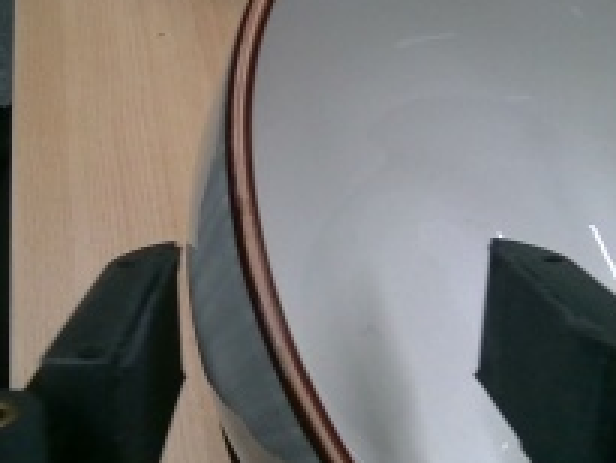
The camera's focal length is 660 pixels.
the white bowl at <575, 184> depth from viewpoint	18 centimeters
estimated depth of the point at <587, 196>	18 centimeters
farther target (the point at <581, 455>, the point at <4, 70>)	the point at <4, 70>
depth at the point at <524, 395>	9 centimeters
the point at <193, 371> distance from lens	20 centimeters
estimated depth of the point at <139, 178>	24 centimeters
